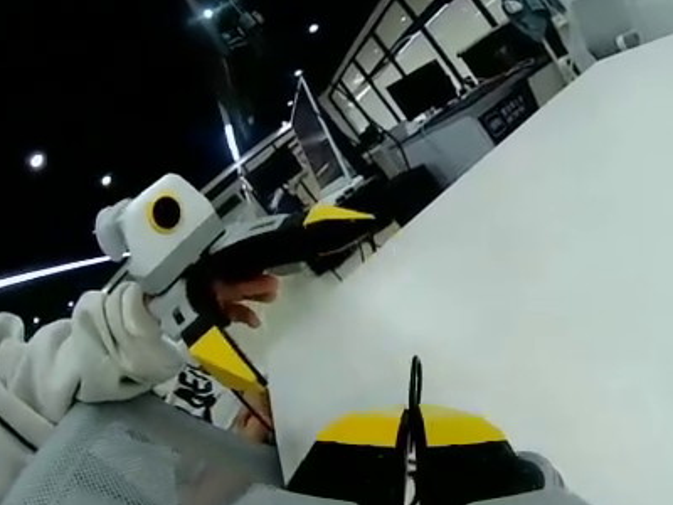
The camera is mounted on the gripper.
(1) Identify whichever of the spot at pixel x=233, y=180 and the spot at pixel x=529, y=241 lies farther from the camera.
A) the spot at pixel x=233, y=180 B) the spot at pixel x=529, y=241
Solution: A
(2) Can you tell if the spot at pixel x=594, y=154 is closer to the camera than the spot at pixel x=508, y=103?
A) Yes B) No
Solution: A
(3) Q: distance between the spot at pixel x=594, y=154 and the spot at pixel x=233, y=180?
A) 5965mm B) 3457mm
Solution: A
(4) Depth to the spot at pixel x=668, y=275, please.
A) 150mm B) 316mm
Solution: A
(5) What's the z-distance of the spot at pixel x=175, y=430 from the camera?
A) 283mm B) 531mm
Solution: A
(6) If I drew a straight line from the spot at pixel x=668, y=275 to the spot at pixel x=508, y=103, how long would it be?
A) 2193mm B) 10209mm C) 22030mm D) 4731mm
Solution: A
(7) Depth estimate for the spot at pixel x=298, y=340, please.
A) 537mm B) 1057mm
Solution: A
